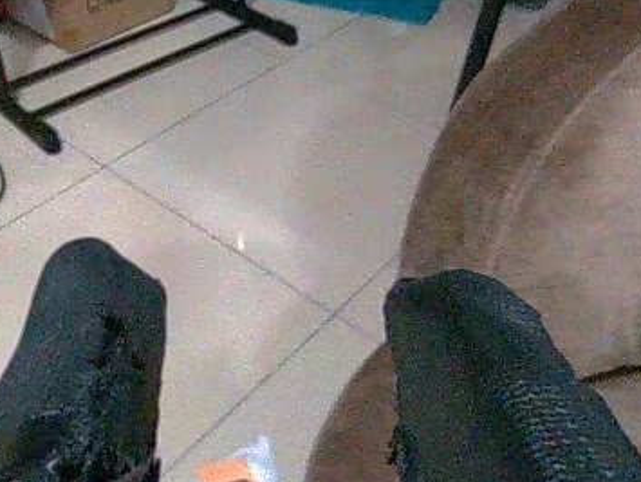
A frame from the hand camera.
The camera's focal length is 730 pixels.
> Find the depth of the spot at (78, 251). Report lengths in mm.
90mm.
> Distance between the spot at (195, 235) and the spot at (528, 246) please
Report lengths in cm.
80.6cm.
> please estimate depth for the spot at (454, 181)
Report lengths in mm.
532mm.
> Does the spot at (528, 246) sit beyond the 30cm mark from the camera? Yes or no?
Yes.
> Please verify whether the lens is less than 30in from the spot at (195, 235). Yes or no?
No.
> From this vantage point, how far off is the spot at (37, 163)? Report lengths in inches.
52.9in.
